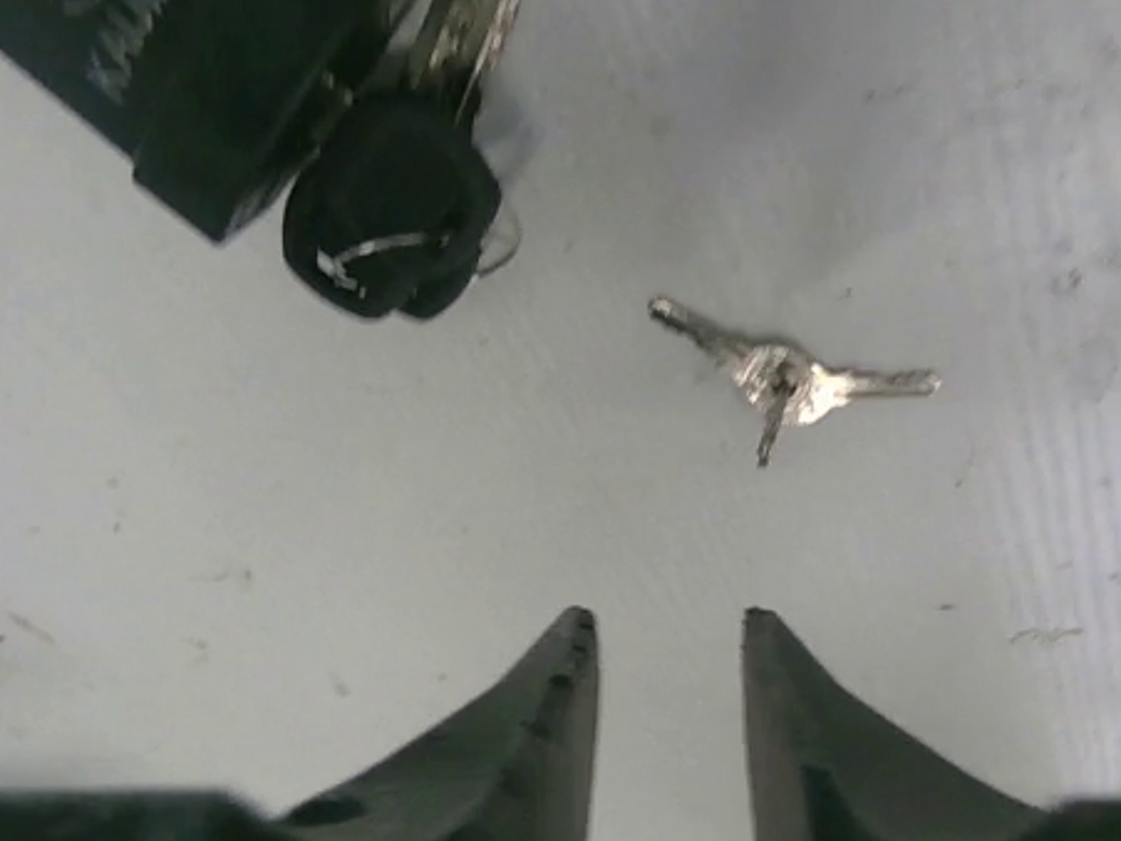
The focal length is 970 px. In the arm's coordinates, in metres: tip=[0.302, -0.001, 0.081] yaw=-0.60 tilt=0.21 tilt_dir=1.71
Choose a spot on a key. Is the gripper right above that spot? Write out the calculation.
Key: at (393, 209)
Where the gripper would land: (719, 392)
Error right in the image ≈ -0.053 m
Error up in the image ≈ 0.045 m
Image right, in the arm's axes = (cos(yaw), sin(yaw)) = (cos(-0.60), sin(-0.60)) = (0.825, -0.565)
Image up, in the arm's axes = (-sin(yaw), cos(yaw)) = (0.565, 0.825)
Move = error right * image right + error up * image up = -0.053 * (0.825, -0.565) + 0.045 * (0.565, 0.825) = (-0.018, 0.067) m
New position = tip + move = (0.302, -0.001) + (-0.018, 0.067) = (0.284, 0.066) m
Distance to move = sqrt((-0.018)^2 + 0.067^2) = 0.069 m
Lined up (within 0.02 m)? 0.069 >= 0.02, so no
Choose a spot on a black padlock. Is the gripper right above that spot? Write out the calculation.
Black padlock: at (212, 35)
Where the gripper would land: (719, 392)
Error right in the image ≈ -0.072 m
Error up in the image ≈ 0.073 m
Image right, in the arm's axes = (cos(yaw), sin(yaw)) = (cos(-0.60), sin(-0.60)) = (0.825, -0.565)
Image up, in the arm's axes = (-sin(yaw), cos(yaw)) = (0.565, 0.825)
Move = error right * image right + error up * image up = -0.072 * (0.825, -0.565) + 0.073 * (0.565, 0.825) = (-0.018, 0.101) m
New position = tip + move = (0.302, -0.001) + (-0.018, 0.101) = (0.284, 0.100) m
Distance to move = sqrt((-0.018)^2 + 0.101^2) = 0.103 m
Lined up (within 0.02 m)? 0.103 >= 0.02, so no
